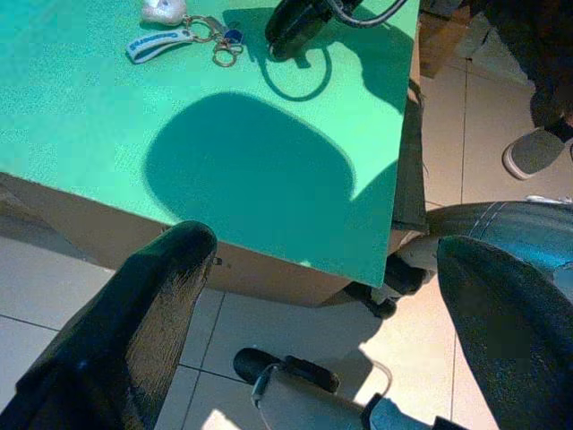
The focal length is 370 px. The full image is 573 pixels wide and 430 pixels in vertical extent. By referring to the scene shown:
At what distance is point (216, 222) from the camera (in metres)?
0.287

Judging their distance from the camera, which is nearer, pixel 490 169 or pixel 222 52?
pixel 222 52

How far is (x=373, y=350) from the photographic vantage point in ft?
2.540

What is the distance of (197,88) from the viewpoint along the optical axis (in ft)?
1.065

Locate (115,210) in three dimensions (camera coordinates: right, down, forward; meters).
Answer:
(-0.133, -0.005, 0.280)

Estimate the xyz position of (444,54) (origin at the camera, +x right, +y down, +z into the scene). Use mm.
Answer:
(438, -460, 1036)

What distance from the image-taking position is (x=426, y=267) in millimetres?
517

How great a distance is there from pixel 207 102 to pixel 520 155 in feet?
3.323

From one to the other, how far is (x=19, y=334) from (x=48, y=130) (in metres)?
0.568

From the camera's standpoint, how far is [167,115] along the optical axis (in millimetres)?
310

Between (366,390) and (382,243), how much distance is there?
0.545 m

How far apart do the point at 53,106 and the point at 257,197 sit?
17.7 centimetres

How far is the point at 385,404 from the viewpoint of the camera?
28.9 centimetres

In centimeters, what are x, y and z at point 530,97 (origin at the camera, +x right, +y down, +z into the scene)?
(76.3, -37.9, 116.0)

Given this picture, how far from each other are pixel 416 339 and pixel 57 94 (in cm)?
77.8

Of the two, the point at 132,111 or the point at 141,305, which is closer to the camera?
the point at 141,305

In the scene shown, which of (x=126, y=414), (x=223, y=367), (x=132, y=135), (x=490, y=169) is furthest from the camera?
(x=490, y=169)

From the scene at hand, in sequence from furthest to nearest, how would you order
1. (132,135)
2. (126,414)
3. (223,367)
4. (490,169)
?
(490,169), (223,367), (132,135), (126,414)

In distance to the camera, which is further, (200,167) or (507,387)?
(200,167)

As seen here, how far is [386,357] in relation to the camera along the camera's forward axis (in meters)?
0.774

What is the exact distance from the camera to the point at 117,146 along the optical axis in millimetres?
290

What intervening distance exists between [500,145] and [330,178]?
952mm

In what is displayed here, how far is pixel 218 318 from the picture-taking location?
74.1 cm
